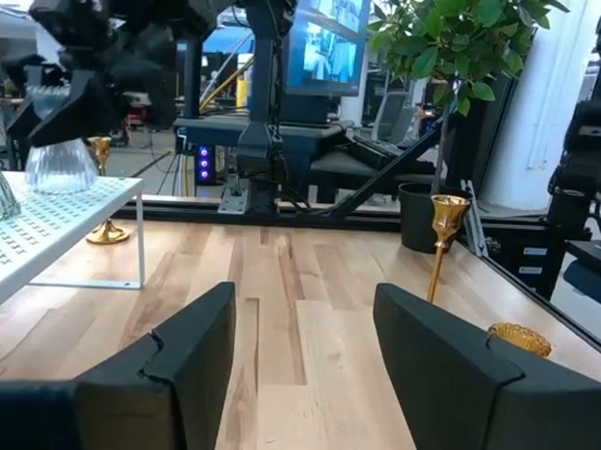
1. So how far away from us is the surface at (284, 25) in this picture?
26.2 inches
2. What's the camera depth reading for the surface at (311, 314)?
19.6 inches
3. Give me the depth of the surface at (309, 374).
15.4 inches
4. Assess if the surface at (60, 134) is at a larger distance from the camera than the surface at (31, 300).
no
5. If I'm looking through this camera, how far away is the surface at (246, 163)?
29.0 inches
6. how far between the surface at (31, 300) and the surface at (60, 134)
9.6 inches
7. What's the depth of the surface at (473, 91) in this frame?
28.7 inches
